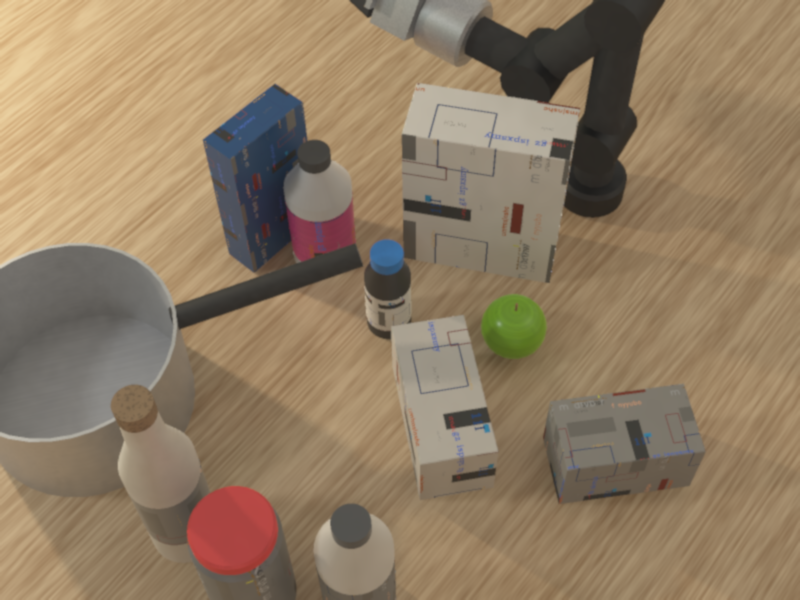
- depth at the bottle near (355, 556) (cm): 83.4
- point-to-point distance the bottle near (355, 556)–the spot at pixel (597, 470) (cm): 23.7
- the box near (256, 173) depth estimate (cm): 104.7
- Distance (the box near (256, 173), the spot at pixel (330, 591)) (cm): 39.0
